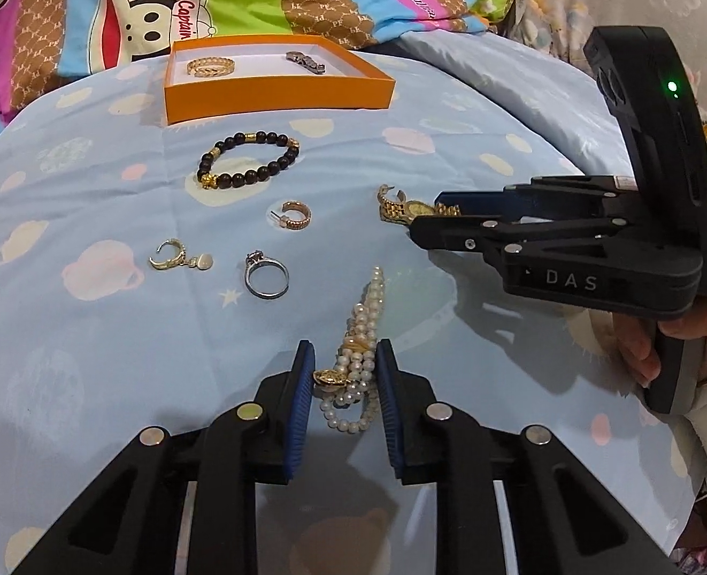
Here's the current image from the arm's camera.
Of the spot at pixel (457, 247) and the spot at pixel (281, 409), the more remote from the camera is the spot at pixel (457, 247).
The depth of the spot at pixel (326, 314) is 0.144 m.
Comparing the spot at pixel (218, 259) with the spot at pixel (449, 510), the object at greater depth is the spot at pixel (218, 259).
The photo places the spot at pixel (579, 231) at a depth of 0.110 m.
The spot at pixel (326, 314) lies at a distance from the spot at pixel (72, 320) of about 0.122 m.
Measured from the camera, the spot at pixel (72, 320) is 0.111 m away.
